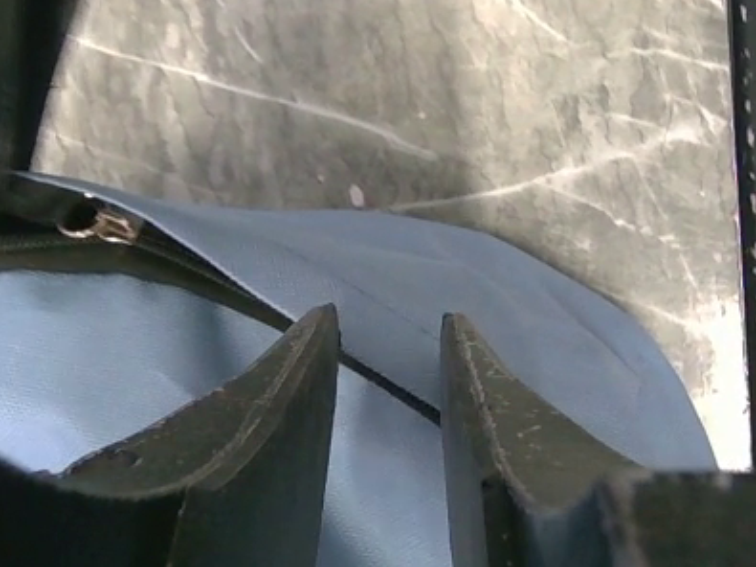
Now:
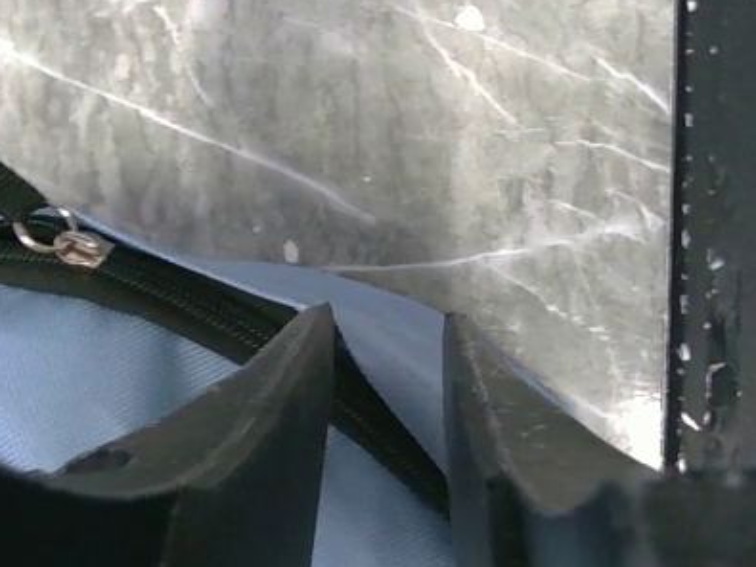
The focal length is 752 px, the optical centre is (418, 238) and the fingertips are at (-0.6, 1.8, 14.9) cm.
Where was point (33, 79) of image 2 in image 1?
[92, 59]
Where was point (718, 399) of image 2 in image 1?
out of view
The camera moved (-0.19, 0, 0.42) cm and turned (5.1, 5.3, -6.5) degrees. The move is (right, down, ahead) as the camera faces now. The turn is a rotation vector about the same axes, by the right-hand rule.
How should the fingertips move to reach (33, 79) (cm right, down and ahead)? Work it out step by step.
Same point in image 1: (92, 59)
Lens distortion: small
Without the rotation = (92, 59) rotated by (-5.1, -5.3, 6.5) degrees = (33, 82)
Shift in y = 82 - 79 = 3 px, too small to triangulate
Depth by eye ≈ 29.0 cm
Right of the camera ≈ -15.0 cm
Down from the camera ≈ -6.2 cm
From the fingertips = (right, down, depth) - fingertips = (-15.0, -6.2, 29.0) - (-0.6, 1.8, 14.9) = (-14.4, -8.0, 14.1) cm
Between the fingers? no
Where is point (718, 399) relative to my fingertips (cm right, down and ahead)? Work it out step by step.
Same point in image 1: out of view, so can't triangulate
Depth by eye ≈ 25.2 cm
Right of the camera = (x - centre x) * depth / focal length = (718 - 418) * 25.2 / 752 = 10.1 cm
Down from the camera = (y - centre y) * depth / focal length = (399 - 238) * 25.2 / 752 = 5.4 cm
From the fingertips = (right, down, depth) - fingertips = (10.1, 5.4, 25.2) - (-0.6, 1.8, 14.9) = (10.7, 3.6, 10.3) cm
Between the fingers? no
